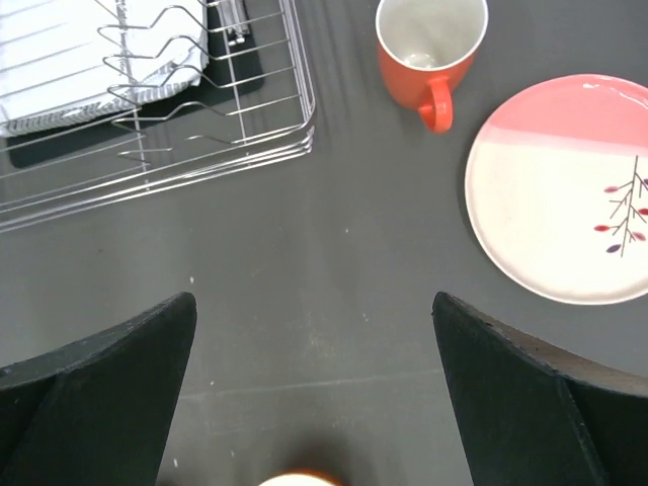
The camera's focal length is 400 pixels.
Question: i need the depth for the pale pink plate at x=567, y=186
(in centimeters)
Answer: About 36.2 cm.

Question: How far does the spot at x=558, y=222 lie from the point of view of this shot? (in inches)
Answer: 14.2 in or so.

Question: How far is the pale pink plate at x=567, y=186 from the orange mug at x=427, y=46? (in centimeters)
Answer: The distance is about 18.5 cm.

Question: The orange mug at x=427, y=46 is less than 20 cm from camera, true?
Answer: Nope

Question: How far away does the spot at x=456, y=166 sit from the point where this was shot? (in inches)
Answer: Around 15.1 in.

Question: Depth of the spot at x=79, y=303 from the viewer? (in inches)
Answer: Depth: 16.8 in.

